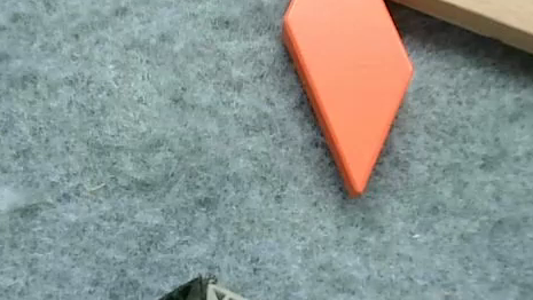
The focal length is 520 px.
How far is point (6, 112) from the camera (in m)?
0.142
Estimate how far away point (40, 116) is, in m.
0.141
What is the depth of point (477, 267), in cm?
12.9
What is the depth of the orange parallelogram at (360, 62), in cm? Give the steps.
True size ~ 2.7 cm
Edges: (299, 77), (407, 51)
Apparent size = sqrt((407 - 299)**2 + (77 - 51)**2) = 111 px
Depth = focal length * true size / apparent size = 520 * 2.7 / 111 = 12.6 cm
